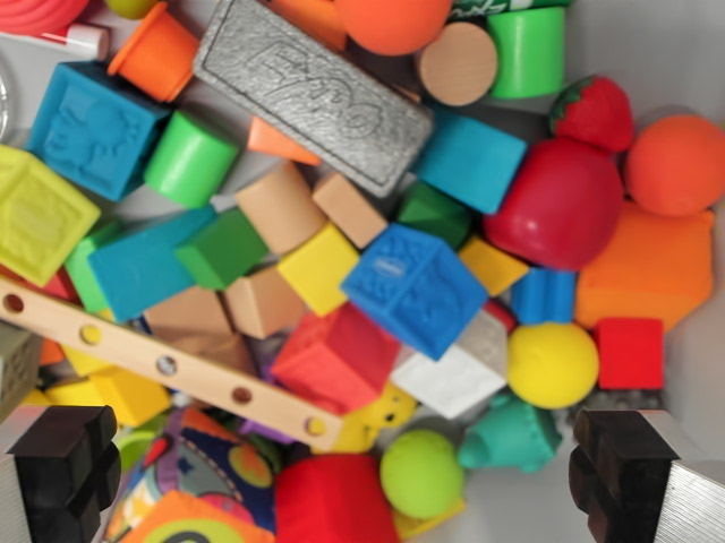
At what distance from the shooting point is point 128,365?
0.363 m

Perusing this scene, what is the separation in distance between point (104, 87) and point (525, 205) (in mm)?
237

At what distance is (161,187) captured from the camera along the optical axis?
0.337 metres

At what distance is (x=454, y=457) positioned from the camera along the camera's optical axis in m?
0.417

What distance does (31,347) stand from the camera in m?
0.373

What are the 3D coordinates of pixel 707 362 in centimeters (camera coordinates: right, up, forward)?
(22.1, -5.9, 38.0)

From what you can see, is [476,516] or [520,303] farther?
[476,516]

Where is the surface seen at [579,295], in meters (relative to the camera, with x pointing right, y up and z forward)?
(0.137, -0.015, 0.378)

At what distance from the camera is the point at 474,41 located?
312 millimetres

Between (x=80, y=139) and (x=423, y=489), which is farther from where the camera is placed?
(x=423, y=489)

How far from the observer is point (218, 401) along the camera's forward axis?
1.199 ft

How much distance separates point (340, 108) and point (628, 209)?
0.666 ft

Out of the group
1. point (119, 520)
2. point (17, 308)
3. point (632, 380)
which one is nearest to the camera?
point (119, 520)

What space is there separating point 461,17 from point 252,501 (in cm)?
31.2

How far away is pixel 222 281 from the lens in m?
0.348

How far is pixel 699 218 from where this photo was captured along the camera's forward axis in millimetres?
373

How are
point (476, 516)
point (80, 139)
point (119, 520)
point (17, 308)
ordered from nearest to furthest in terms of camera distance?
1. point (80, 139)
2. point (119, 520)
3. point (17, 308)
4. point (476, 516)

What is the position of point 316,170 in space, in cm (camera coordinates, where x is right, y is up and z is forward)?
(-3.5, 6.7, 37.2)

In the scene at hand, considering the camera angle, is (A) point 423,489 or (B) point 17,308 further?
(A) point 423,489

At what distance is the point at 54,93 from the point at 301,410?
0.228 meters

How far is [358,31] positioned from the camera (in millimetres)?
293

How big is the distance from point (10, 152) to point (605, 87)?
33.6 centimetres

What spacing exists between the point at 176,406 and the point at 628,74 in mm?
386
